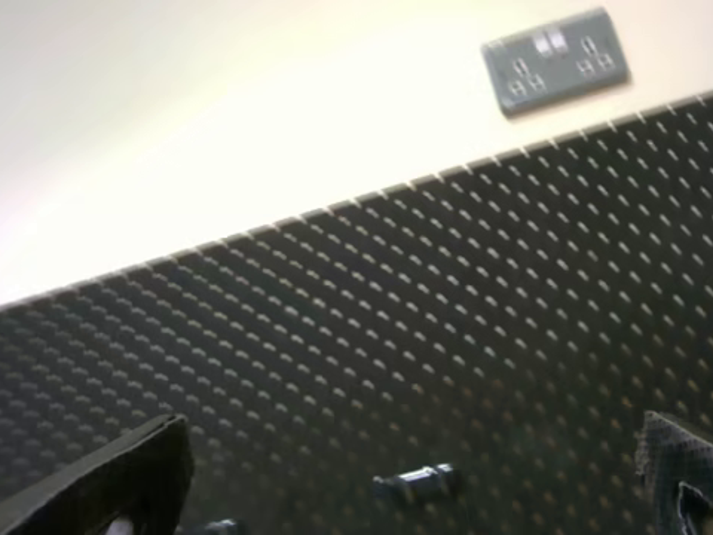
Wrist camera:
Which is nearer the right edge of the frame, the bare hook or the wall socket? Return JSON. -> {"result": "the wall socket"}
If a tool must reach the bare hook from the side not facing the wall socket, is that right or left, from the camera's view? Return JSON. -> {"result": "left"}
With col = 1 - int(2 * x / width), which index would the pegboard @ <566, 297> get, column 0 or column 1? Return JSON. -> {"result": "column 0"}
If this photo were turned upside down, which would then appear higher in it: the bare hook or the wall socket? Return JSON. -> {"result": "the bare hook"}
